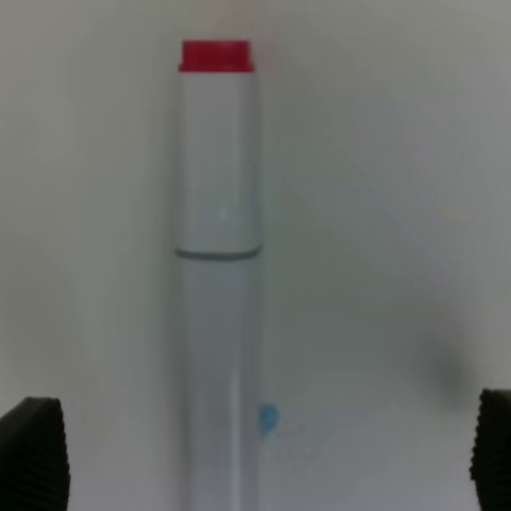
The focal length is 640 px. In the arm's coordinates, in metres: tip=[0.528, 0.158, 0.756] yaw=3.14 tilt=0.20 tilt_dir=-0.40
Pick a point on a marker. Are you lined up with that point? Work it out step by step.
Marker: at (218, 266)
Spot straight below the gripper: (279, 380)
Error right in the picture ≈ -0.011 m
Error up in the picture ≈ 0.027 m
Picture right, in the arm's axes = (cos(yaw), sin(yaw)) = (cos(3.14), sin(3.14)) = (-1.000, 0.002)
Picture up, in the arm's axes = (-sin(yaw), cos(yaw)) = (-0.002, -1.000)
Move = error right * picture right + error up * picture up = -0.011 * (-1.000, 0.002) + 0.027 * (-0.002, -1.000) = (0.011, -0.027) m
New position = tip + move = (0.528, 0.158) + (0.011, -0.027) = (0.539, 0.131) m
Distance to move = sqrt(0.011^2 + (-0.027)^2) = 0.029 m
Lined up (within 0.02 m)? 0.029 >= 0.02, so no
